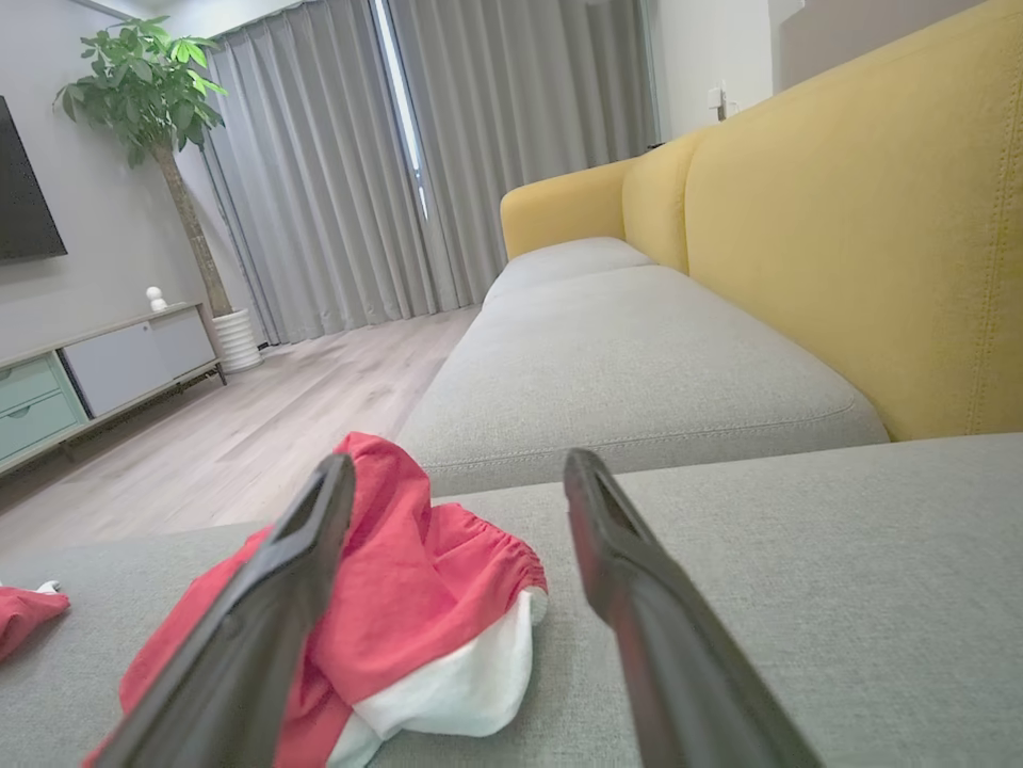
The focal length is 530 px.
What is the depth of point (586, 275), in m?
1.42
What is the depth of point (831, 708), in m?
0.20
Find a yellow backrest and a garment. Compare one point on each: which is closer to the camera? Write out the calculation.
Yellow backrest: at (908, 198), depth ≈ 47.8 cm
Garment: at (416, 662), depth ≈ 21.0 cm
Compare the depths: 21.0 < 47.8
Closer to the camera: garment
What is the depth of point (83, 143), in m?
2.67
